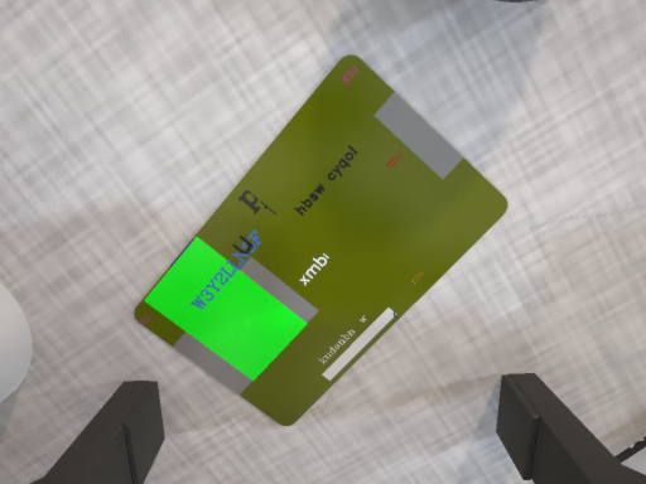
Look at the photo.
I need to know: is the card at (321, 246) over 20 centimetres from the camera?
No
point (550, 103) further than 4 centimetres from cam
Yes
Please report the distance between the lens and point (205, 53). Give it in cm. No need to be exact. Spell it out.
Ten centimetres
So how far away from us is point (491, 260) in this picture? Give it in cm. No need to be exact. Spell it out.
Eleven centimetres
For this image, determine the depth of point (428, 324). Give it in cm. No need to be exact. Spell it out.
Twelve centimetres
